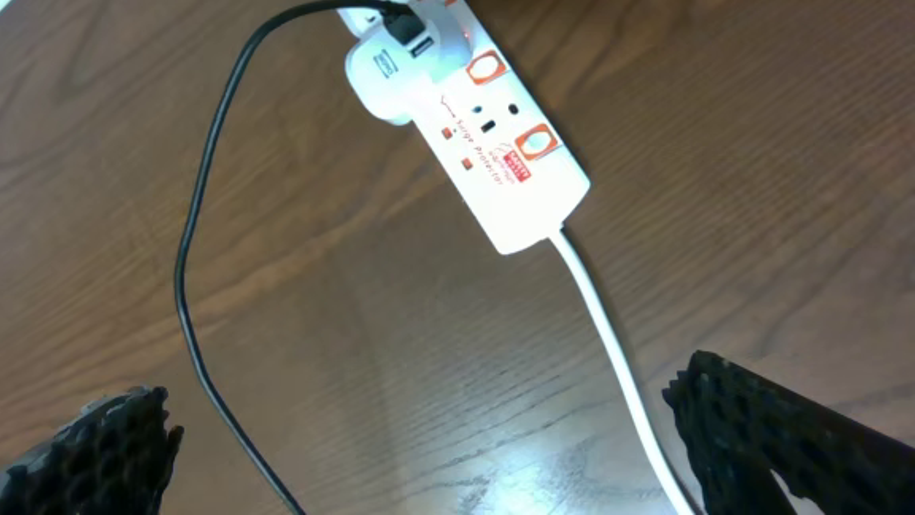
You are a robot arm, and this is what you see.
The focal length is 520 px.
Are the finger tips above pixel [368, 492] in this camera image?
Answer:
Yes
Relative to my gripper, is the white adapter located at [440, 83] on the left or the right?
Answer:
Right
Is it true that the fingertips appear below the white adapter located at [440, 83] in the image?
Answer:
Yes
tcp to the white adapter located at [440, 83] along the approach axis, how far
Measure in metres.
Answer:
0.226 m
